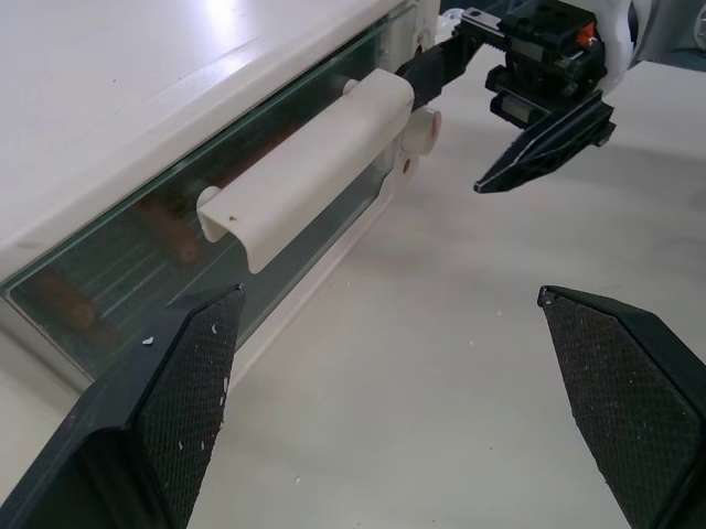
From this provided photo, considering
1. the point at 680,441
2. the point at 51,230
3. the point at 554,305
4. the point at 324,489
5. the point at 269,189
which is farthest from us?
the point at 324,489

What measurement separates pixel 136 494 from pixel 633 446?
7.8cm

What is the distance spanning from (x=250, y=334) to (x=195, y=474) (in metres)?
0.20

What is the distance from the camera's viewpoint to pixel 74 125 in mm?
152

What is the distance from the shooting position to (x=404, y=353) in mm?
296

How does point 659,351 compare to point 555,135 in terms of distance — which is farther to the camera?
point 555,135

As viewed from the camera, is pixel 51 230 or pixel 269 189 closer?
pixel 51 230

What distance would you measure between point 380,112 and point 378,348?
161mm

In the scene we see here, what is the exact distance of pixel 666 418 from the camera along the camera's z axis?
64 mm

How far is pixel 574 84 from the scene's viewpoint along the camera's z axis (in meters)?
0.21

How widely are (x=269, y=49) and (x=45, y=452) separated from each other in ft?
0.57

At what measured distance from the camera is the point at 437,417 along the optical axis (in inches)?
10.53

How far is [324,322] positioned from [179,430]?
24.2 cm

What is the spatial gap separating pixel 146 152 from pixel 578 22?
0.655ft

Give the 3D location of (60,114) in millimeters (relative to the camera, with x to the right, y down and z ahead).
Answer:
(-105, -55, 156)

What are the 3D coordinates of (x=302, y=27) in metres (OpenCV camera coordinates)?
(-0.022, -0.110, 0.198)

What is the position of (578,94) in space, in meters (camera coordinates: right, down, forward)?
(0.116, -0.088, 0.219)

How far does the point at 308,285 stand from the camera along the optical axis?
0.949ft

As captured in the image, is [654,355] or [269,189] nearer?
[654,355]

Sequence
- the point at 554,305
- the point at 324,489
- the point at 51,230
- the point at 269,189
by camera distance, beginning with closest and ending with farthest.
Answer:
the point at 554,305
the point at 51,230
the point at 269,189
the point at 324,489

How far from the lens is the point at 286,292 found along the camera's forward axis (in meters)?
0.29

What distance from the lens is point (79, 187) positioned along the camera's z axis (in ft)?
0.44

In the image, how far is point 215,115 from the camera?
16.1cm
